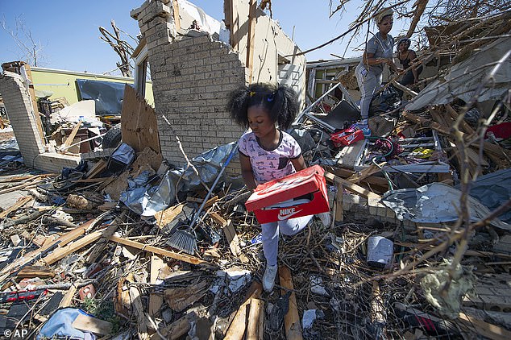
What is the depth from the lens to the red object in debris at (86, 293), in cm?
255.3
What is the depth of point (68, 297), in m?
2.486
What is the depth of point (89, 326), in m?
2.131
